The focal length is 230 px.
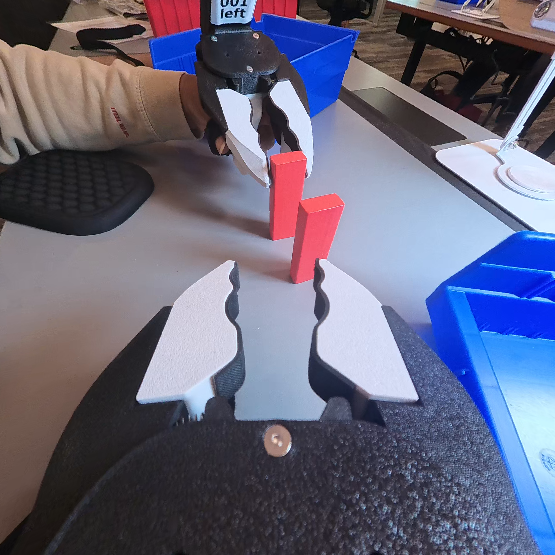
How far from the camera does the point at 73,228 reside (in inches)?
9.93

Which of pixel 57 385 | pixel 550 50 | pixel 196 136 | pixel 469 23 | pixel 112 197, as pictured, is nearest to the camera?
pixel 57 385

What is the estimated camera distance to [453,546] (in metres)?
0.037

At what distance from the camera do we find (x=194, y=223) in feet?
0.903

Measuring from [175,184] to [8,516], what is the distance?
0.320 metres

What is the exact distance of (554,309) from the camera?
17.3 centimetres

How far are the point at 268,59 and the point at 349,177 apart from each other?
0.176 m

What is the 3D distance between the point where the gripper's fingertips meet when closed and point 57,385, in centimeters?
19.0

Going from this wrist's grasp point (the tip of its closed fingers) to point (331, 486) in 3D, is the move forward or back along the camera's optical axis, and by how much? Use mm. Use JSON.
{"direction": "back", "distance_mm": 101}

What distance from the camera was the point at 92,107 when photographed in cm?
28.0

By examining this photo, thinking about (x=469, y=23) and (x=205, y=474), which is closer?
(x=205, y=474)

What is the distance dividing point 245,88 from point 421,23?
2.284 m

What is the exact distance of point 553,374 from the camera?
189mm

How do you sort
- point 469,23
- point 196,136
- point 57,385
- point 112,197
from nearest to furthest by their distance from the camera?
point 57,385
point 112,197
point 196,136
point 469,23

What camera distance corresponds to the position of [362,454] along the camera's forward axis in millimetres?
47

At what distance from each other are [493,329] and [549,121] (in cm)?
346.8

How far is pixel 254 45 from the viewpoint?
215 mm

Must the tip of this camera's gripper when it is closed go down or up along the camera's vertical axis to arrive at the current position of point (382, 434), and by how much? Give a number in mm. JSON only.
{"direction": "down", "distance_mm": 42}

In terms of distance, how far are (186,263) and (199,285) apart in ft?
0.498

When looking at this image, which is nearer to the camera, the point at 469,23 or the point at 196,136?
the point at 196,136

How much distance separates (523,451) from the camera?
119 millimetres

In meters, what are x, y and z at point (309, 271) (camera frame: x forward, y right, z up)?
(0.220, 0.031, 0.006)

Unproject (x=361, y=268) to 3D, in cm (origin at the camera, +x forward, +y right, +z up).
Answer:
(24.5, 8.8, 0.9)

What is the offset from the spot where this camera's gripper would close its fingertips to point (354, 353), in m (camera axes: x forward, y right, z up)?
(-0.071, 0.024, -0.032)

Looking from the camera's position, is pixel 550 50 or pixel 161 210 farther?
pixel 550 50

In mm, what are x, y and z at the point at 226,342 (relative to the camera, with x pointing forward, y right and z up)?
(77, -17, -22)

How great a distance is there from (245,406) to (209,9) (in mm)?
321
